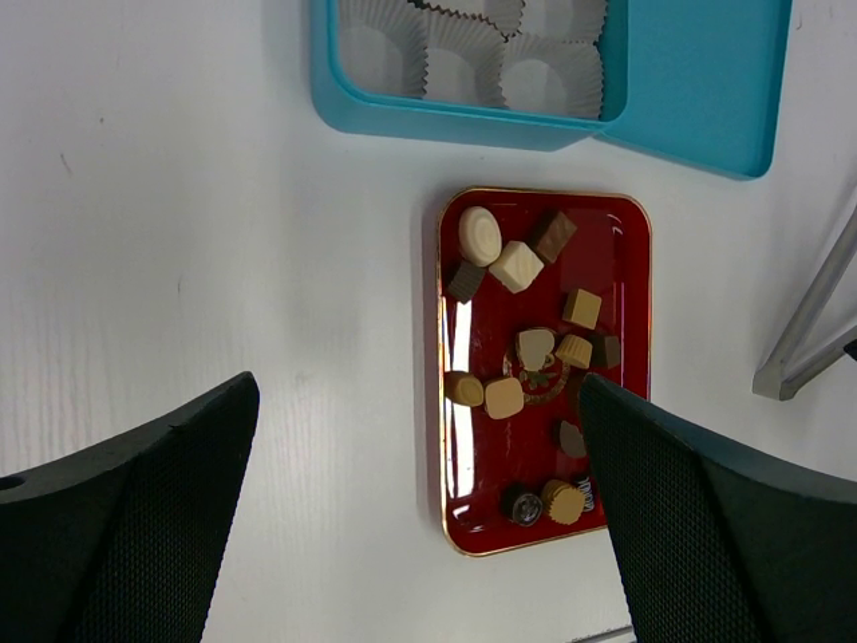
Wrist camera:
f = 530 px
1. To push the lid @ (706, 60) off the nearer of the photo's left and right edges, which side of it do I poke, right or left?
Left.
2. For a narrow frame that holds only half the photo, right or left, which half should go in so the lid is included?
Right.
